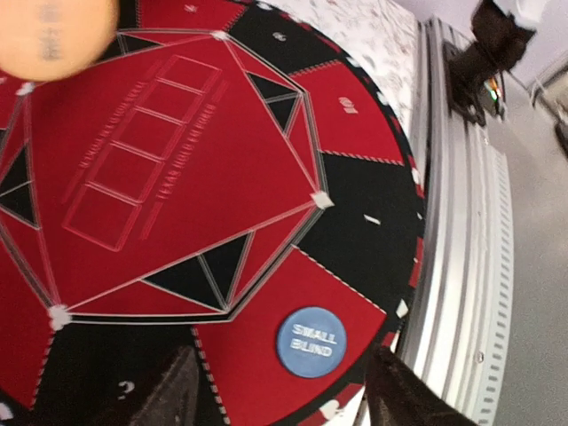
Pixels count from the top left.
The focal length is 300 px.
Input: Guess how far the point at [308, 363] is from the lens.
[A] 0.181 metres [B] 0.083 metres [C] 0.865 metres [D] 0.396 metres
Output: A
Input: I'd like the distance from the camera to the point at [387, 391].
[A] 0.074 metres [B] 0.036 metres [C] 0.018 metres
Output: A
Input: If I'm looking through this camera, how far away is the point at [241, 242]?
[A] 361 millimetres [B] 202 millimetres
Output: B
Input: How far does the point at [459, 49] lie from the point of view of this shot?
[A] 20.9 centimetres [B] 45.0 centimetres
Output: B
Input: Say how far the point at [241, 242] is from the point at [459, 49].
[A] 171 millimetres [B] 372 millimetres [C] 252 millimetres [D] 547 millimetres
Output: D
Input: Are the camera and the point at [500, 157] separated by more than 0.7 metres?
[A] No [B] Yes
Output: A
